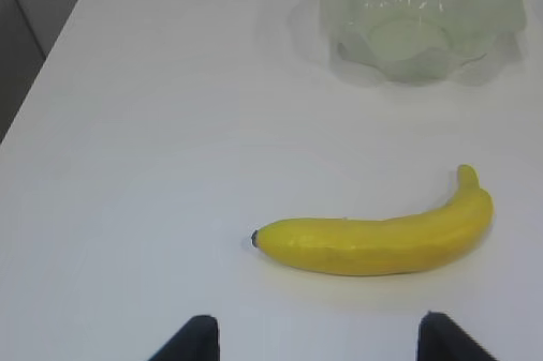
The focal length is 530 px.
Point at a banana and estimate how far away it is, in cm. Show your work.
Location: (423, 241)
Opposite edges: (287, 265), (492, 203)
Size in the image = sqrt((492 - 287)^2 + (265 - 203)^2) = 214 px
Actual size: about 16.3 cm
Depth = focal length * actual size / size in the image = 530 * 16.3 / 214 = 40.4 cm
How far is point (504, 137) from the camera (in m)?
0.49
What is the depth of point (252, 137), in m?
0.49
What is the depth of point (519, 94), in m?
0.53
